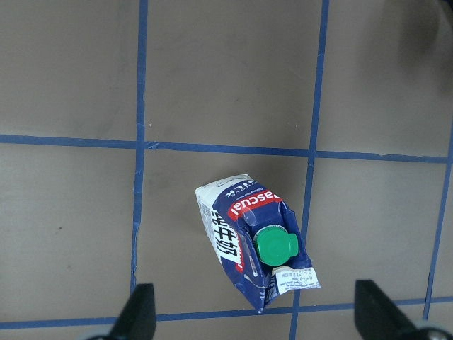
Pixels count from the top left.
How wide is the green cap at (276, 246), for grasping purposes? In centimetres, please. Tell me briefly.
=> 3.5 centimetres or so.
How far is the green cap at (276, 246) from me, looking through this camera? In centimetres, please. Tell me briefly.
=> It's about 27.1 centimetres away.
